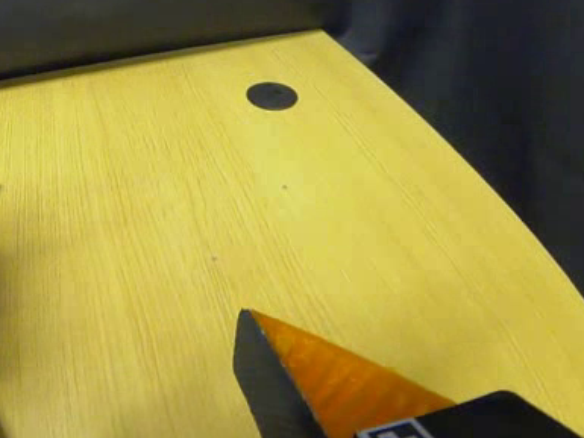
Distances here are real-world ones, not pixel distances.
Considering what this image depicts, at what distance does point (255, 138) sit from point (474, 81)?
46.6cm

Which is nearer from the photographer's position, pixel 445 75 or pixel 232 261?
pixel 232 261

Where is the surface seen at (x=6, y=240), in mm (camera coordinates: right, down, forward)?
(-217, 26, 332)

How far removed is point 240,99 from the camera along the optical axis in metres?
0.495

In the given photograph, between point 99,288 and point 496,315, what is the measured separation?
0.293 metres

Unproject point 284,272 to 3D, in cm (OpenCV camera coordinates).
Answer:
(-0.4, 4.3, 35.3)

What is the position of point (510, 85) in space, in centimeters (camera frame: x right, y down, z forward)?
(35.9, -20.3, 68.8)

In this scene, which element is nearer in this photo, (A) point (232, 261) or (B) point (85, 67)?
(A) point (232, 261)

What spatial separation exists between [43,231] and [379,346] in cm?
26.9

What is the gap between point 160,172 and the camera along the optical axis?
40.8cm

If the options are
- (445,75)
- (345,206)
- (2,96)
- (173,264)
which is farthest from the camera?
(445,75)

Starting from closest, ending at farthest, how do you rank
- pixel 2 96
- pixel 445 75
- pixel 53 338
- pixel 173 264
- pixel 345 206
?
pixel 53 338 < pixel 173 264 < pixel 345 206 < pixel 2 96 < pixel 445 75

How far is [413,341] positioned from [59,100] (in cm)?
43.4

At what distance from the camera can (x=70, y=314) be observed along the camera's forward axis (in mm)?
301

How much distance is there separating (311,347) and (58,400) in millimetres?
204

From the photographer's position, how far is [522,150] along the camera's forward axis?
72.4 centimetres

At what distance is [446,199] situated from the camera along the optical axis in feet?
1.388

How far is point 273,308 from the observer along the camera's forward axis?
0.331 metres

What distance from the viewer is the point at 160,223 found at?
1.207 ft

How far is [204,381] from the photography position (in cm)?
28.7

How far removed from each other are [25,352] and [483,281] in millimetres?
333

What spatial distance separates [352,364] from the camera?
0.129 m

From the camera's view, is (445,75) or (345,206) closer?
(345,206)
